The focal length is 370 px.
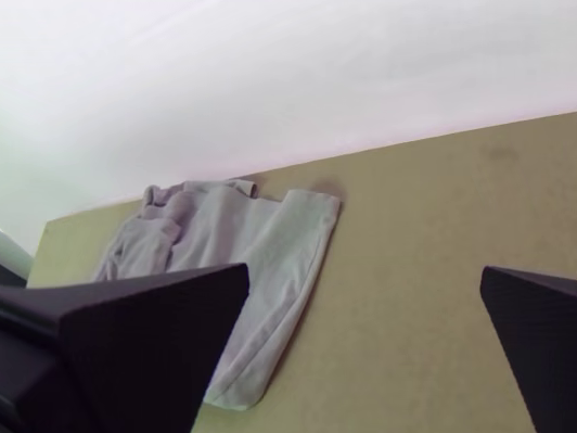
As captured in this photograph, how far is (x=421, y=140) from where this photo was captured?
38.5cm

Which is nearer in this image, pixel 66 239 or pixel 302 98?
pixel 302 98

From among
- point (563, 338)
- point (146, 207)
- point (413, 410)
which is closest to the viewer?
point (563, 338)

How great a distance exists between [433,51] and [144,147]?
39.7cm

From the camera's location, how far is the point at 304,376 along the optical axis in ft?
1.05

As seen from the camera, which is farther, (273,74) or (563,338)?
(273,74)

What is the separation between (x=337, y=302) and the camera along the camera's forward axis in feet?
1.12

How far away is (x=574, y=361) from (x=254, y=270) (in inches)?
14.01

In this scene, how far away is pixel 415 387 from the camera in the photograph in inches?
10.59

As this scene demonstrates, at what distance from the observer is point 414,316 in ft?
0.98

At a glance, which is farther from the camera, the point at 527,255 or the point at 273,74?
the point at 273,74

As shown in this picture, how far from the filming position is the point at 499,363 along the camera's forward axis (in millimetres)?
245

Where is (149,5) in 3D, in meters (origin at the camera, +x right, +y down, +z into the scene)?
(-0.153, -0.204, 0.317)

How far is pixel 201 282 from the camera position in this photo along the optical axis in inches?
3.45

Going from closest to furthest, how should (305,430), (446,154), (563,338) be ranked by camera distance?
(563,338)
(305,430)
(446,154)

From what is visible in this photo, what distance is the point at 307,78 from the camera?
37.1 cm

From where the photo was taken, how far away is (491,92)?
0.34 m

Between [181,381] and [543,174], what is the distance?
354 mm

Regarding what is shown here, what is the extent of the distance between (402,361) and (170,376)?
257 mm

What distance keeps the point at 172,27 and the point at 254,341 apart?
320 mm

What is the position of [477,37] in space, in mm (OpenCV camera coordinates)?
(176, -172, 293)

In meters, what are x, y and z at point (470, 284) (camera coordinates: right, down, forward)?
(0.152, 0.062, 0.288)

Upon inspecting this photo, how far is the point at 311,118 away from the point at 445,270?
0.22 meters
